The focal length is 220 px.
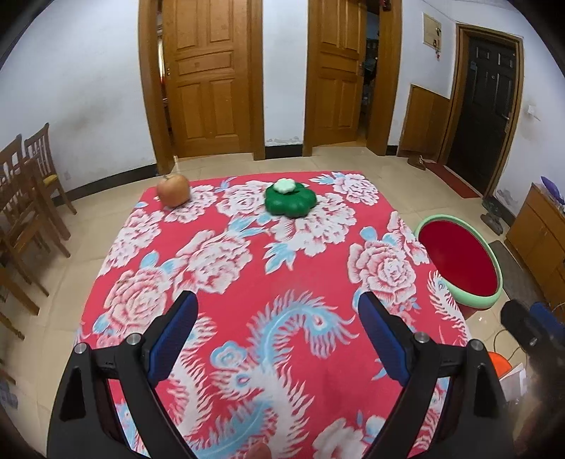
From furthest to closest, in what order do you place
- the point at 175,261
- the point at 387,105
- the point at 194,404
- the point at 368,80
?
the point at 368,80
the point at 387,105
the point at 175,261
the point at 194,404

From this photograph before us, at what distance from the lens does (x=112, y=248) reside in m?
0.31

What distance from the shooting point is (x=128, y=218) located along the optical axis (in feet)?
1.24

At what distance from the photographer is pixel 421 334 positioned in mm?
68

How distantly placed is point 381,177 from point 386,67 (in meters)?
1.21

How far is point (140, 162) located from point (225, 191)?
1.73 metres

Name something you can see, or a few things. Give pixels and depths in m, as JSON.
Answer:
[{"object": "red floral cloth", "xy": [247, 282], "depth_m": 0.273}, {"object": "green flower-shaped dish", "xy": [290, 201], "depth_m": 0.366}, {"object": "apple", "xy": [173, 190], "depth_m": 0.370}]

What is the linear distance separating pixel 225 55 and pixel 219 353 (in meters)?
2.06

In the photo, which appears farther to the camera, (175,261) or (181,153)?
(181,153)

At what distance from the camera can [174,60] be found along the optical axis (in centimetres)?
131.0

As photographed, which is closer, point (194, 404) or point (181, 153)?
point (194, 404)

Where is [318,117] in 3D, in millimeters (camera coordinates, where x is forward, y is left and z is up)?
(1982, -398, 1197)

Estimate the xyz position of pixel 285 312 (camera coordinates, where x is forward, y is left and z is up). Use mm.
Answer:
(241, -6, -92)

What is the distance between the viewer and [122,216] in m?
1.30

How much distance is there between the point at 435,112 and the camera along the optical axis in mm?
1743

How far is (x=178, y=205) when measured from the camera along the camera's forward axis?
0.41 meters

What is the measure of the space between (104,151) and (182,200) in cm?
185.8

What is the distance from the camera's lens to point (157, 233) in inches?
13.48
